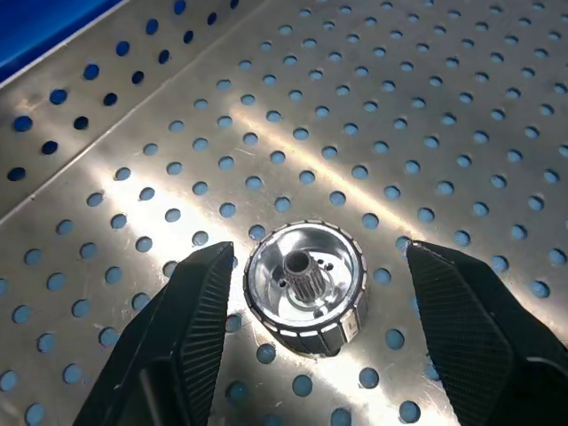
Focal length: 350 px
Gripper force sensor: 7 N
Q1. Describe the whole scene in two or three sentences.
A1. A round, shiny metallic part with a ridged post in its hollow centre sits on a perforated metal surface. Two black, ridged gripper fingers reach in from the bottom of the picture, one on either side of it. A patch of bright blue shows in the top left corner.

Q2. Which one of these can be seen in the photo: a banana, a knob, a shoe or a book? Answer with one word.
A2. Knob

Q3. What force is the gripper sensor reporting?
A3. 7 N

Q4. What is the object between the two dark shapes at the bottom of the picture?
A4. It is a round, hollow, silver and black part that looks like a knob or cap, with a ridged post in its middle.

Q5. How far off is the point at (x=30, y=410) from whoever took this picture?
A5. The depth is 5 in.

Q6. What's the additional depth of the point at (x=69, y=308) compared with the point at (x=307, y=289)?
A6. Around 1 in deeper.

